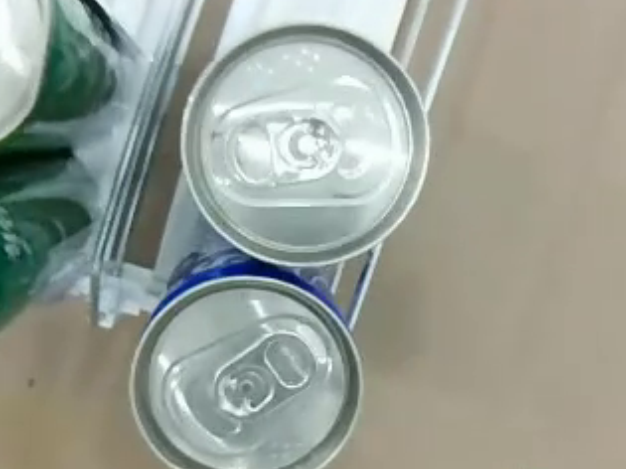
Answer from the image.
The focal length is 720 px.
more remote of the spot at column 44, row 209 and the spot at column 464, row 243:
The spot at column 464, row 243
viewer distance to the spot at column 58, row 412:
29.2 cm
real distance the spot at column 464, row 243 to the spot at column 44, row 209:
17.5 cm
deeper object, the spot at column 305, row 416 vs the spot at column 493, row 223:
The spot at column 493, row 223
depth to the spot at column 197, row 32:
27.0 cm
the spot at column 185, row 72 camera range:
27.2 cm
